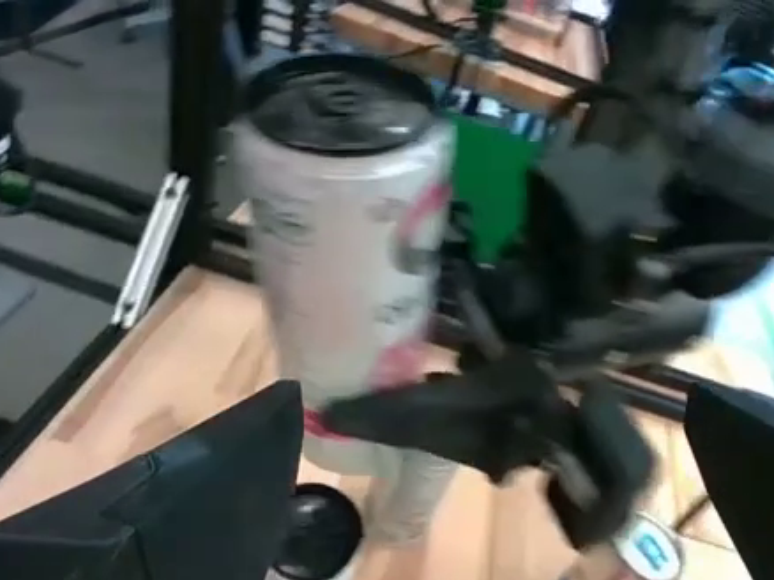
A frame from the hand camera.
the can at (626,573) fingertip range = 31cm
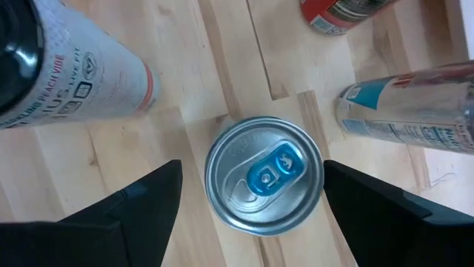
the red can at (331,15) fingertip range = 16cm
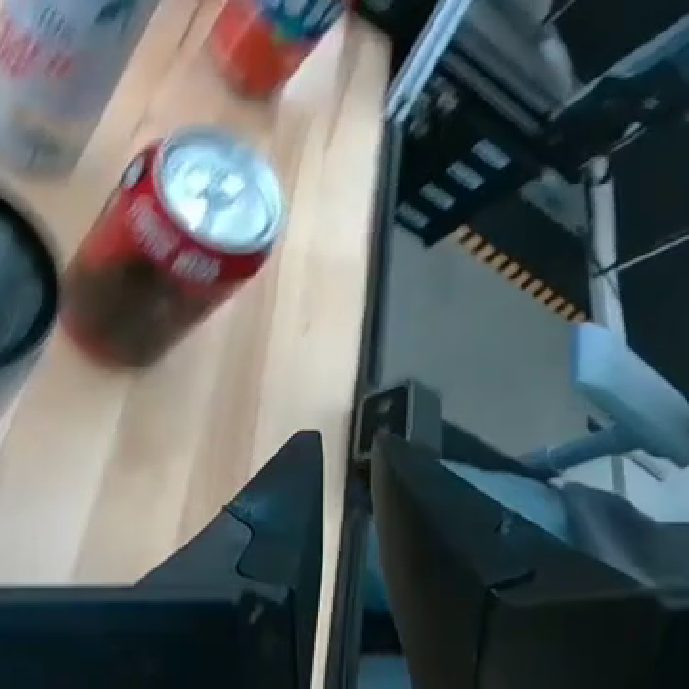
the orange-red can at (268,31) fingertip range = 38cm
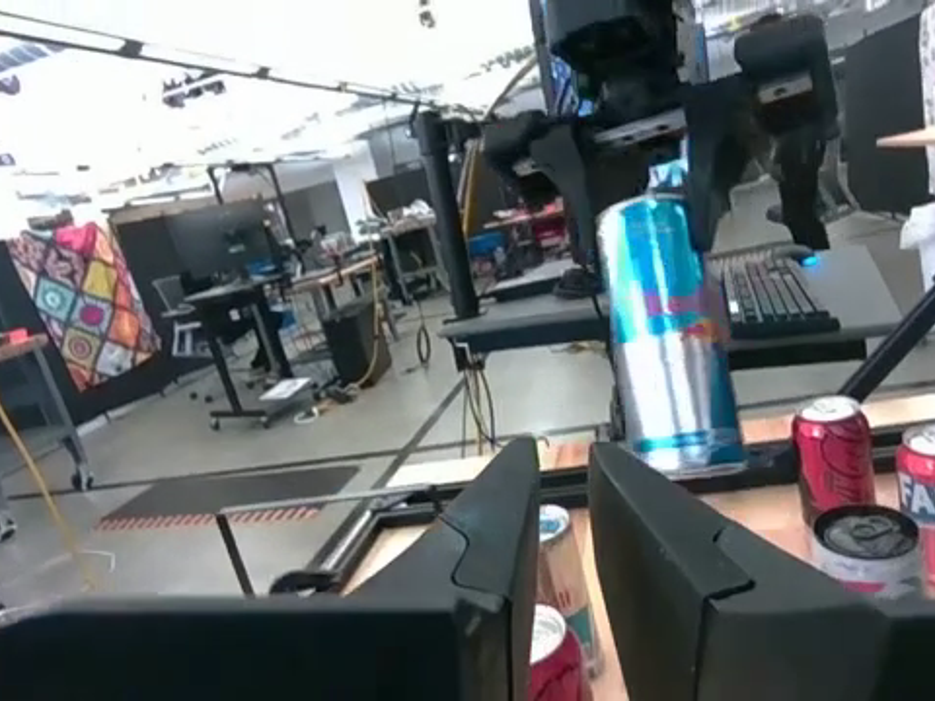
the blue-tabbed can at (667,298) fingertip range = 21cm
